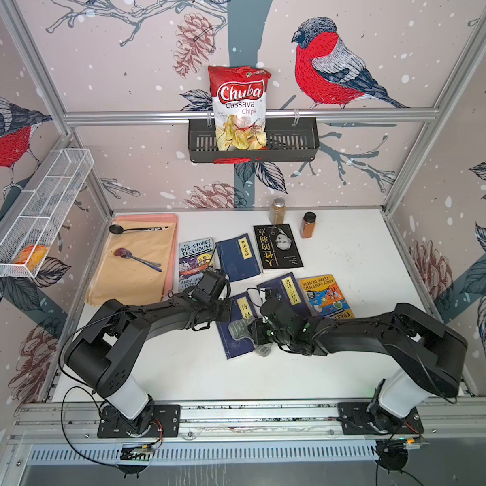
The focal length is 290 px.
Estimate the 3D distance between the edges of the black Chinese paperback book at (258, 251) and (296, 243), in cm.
14.5
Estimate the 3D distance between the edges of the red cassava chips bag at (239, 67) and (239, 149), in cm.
22.3
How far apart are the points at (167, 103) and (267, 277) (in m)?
0.666
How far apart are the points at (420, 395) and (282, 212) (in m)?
0.720
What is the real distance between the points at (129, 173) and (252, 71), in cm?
57.8
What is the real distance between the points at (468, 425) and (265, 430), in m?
0.517
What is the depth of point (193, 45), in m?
0.829
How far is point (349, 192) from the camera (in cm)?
123.4
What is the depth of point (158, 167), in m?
1.125
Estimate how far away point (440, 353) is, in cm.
46.8
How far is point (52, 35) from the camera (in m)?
0.787
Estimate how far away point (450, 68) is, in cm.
86.5
